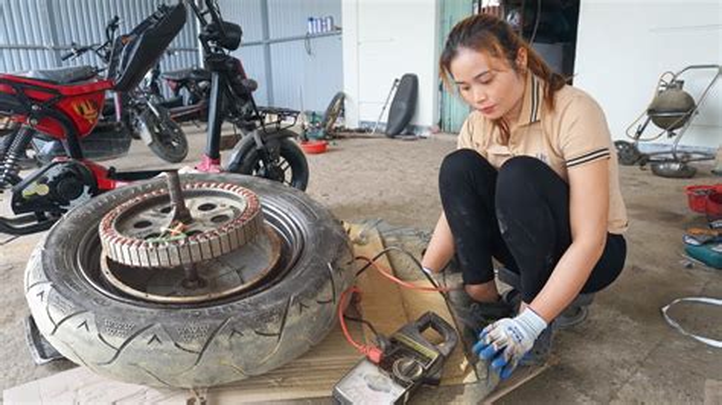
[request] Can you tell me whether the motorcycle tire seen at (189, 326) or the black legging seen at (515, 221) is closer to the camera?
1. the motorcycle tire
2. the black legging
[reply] 1
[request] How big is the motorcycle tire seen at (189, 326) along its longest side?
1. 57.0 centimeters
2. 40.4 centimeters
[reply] 1
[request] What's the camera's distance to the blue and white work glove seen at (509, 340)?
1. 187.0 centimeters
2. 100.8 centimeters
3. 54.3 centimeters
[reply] 2
